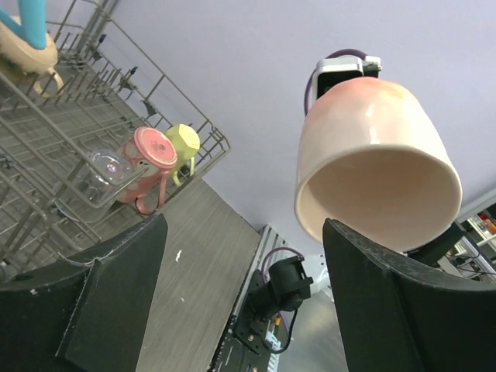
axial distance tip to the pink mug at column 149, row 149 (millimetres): 272
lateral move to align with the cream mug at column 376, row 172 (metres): right 0.094
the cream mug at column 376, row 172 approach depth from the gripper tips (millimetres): 65
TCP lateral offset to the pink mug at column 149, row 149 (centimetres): left 15.7
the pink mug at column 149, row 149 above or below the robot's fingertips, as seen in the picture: above
